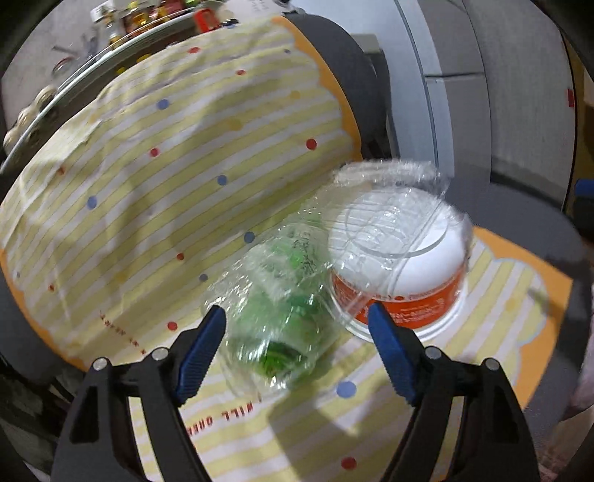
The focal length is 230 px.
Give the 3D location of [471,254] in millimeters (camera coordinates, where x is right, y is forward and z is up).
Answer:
(186, 191, -5)

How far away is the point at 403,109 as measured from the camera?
18.58 inches

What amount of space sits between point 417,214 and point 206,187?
20.9 cm

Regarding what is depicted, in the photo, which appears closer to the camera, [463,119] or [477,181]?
[463,119]

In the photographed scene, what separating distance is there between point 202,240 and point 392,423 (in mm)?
261

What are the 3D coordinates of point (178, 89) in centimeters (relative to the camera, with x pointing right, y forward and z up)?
(-13.5, 18.9, 18.5)

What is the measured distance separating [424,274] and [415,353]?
0.238ft

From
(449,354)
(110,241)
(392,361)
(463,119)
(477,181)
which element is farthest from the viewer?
(477,181)

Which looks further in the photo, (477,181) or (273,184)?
(477,181)

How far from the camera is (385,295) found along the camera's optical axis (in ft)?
0.465

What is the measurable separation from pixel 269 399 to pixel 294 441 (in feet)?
0.147

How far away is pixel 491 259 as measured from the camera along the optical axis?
17.4 centimetres

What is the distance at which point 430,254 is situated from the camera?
0.130 meters

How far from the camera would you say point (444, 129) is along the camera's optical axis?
0.411m

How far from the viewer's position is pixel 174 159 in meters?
0.206

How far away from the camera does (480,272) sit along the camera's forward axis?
0.564 feet

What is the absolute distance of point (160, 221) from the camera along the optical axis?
0.221 m
